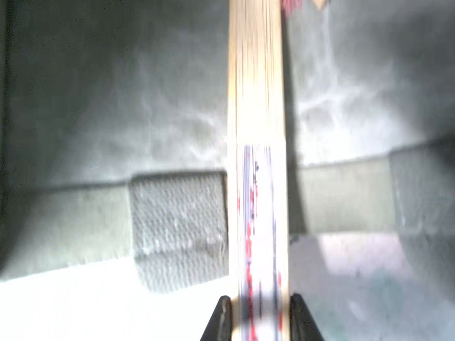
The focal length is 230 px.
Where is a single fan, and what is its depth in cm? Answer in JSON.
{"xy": [256, 141], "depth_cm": 8.6}
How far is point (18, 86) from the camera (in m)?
0.093
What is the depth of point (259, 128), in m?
0.086
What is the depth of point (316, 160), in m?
0.104
